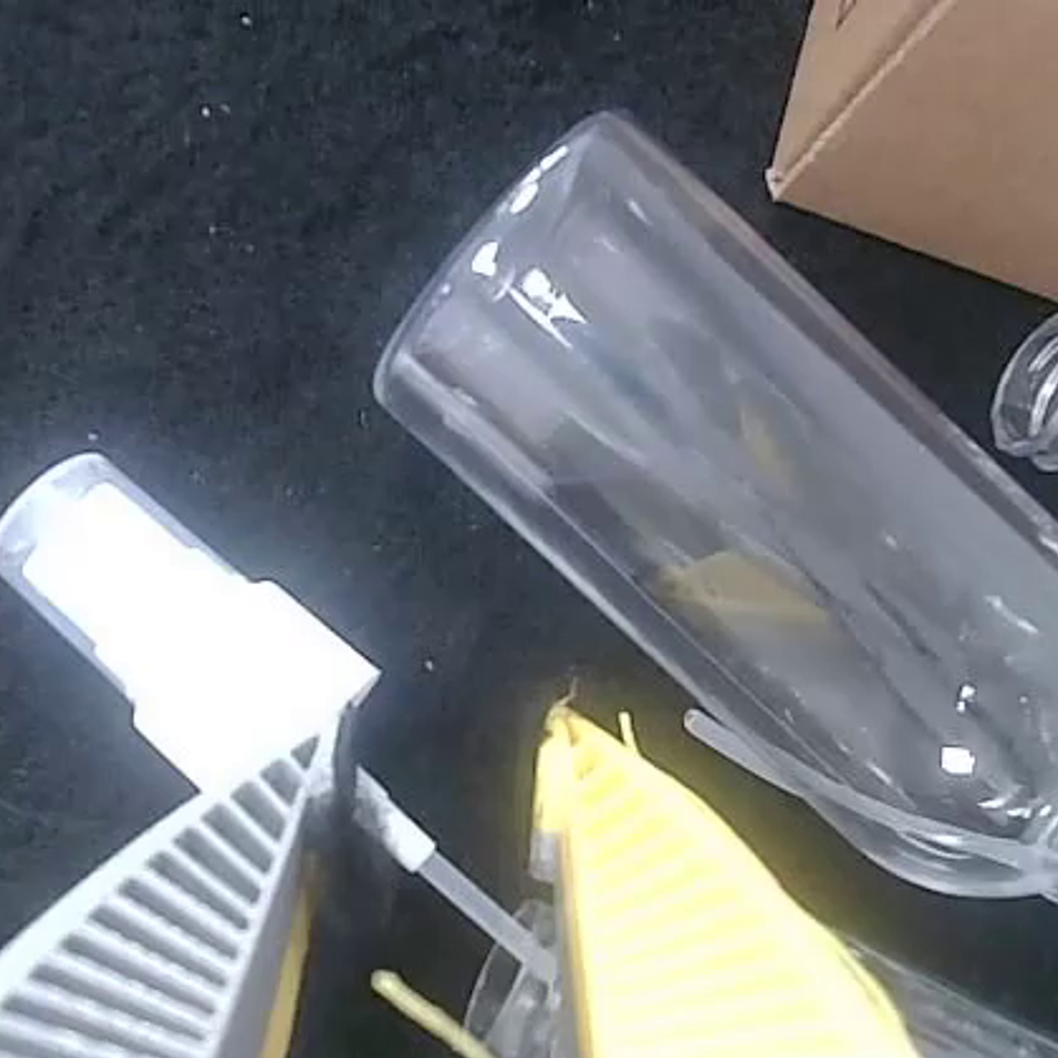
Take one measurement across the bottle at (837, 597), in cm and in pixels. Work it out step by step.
True size ~ 4.8 cm
Edge pixels: (702, 739), (980, 449)
Size in the image = sqrt((980 - 702)**2 + (739 - 449)**2) = 402 px
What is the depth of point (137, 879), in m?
0.09
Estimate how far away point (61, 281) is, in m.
0.15
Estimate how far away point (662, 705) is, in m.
0.15
